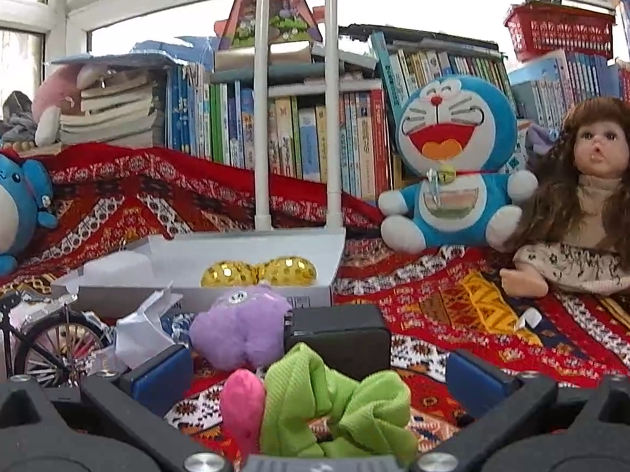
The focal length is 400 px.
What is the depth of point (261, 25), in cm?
54.6
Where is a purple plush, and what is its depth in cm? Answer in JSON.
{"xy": [242, 324], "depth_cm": 27.4}
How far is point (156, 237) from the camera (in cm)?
55.9
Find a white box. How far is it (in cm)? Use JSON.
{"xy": [242, 247], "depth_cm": 54.1}
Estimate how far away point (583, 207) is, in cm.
35.5
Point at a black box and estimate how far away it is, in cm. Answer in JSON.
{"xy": [339, 335], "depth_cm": 24.3}
